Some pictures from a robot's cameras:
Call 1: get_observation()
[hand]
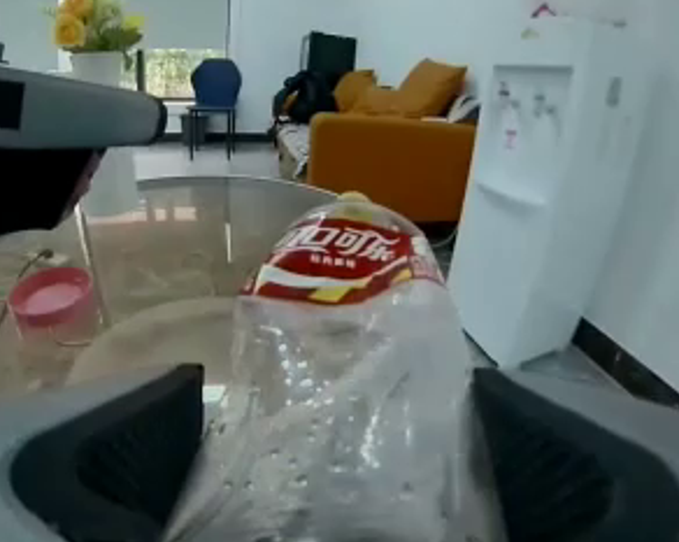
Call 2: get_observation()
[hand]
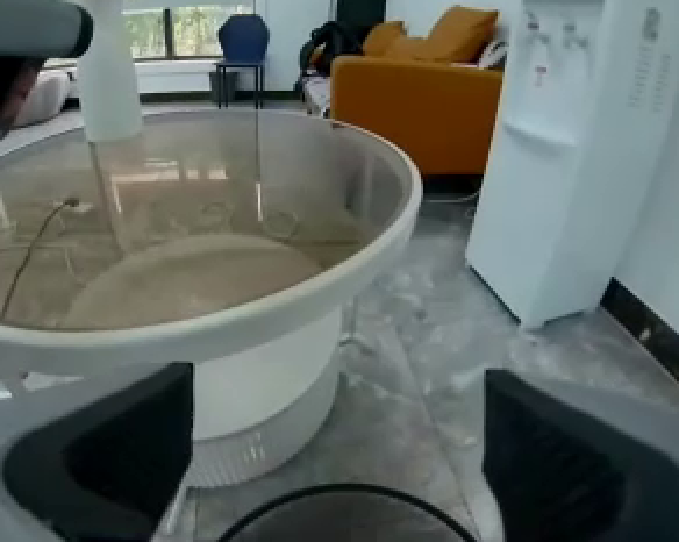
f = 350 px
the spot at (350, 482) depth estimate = 2 ft
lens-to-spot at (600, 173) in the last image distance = 2 ft
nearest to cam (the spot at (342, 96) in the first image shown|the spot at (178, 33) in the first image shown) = the spot at (342, 96) in the first image shown
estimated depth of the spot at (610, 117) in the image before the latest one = 2 ft
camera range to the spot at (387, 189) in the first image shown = 4 ft
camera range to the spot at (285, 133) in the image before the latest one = 6 ft
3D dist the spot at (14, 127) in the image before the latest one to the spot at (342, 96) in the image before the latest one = 8 ft
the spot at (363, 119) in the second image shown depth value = 4 ft
